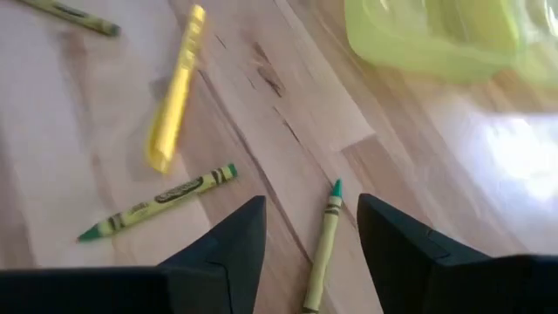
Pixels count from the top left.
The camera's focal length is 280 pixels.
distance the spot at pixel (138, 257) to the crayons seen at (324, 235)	11 centimetres
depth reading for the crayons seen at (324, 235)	17 centimetres
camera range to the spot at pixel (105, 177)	17 centimetres
